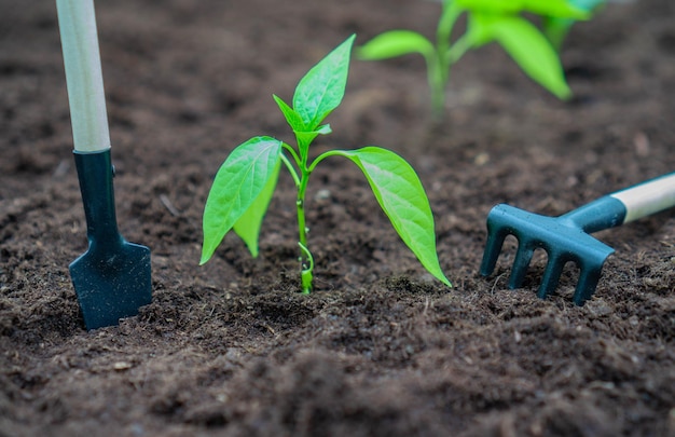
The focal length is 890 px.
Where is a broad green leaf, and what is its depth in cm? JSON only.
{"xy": [401, 201], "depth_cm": 36.5}
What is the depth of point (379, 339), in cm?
36.3
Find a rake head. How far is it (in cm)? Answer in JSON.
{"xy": [549, 241], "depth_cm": 38.0}
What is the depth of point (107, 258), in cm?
38.9
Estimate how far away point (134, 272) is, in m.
0.395
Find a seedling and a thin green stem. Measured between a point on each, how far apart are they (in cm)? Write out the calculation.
Seedling: pixel (269, 156), depth ≈ 36.1 cm
Thin green stem: pixel (303, 228), depth ≈ 39.7 cm
Gap across the image ≈ 3.2 cm
Depth gap = 39.7 - 36.1 = 3.6 cm
Total distance = sqrt(gap across the image^2 + depth gap^2) = sqrt(3.2^2 + 3.6^2) = 4.8 cm
